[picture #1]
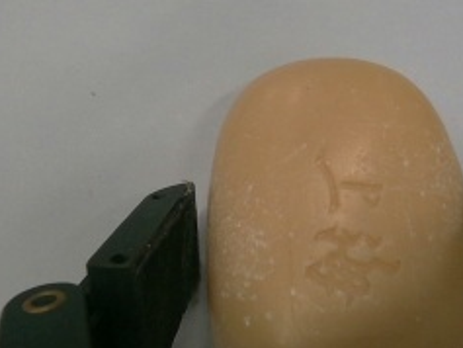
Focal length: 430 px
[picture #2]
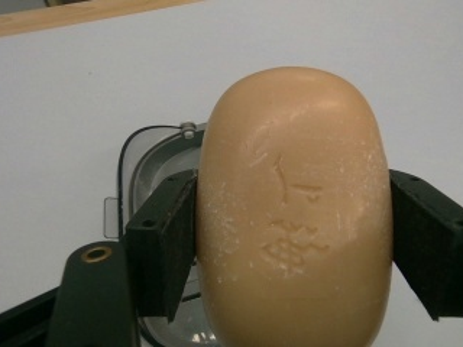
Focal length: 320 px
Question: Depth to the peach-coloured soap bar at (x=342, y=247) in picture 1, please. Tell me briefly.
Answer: The peach-coloured soap bar at (x=342, y=247) in picture 1 sits about 6.8 centimeters away.

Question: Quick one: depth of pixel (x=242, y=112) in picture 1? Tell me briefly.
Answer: About 8.8 centimeters from the camera.

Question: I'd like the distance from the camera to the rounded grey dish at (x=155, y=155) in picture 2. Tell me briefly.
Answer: The depth is 19.8 centimeters.

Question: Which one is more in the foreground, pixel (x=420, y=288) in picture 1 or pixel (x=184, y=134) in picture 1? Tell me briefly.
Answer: The closer one is pixel (x=420, y=288) in picture 1.

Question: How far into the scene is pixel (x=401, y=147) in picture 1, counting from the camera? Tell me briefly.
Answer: About 7.6 centimeters from the camera.

